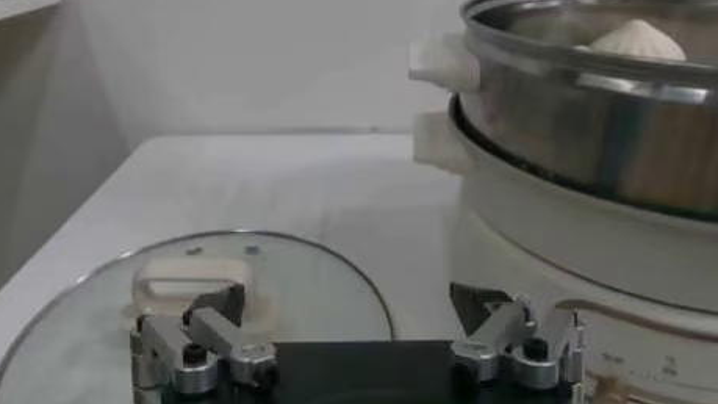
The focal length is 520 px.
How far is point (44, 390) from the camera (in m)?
0.353
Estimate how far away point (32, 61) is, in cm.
72.7
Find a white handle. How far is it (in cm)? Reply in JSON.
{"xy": [445, 66], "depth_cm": 33.2}
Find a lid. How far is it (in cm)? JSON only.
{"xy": [61, 378], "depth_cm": 36.2}
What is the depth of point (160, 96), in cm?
74.0
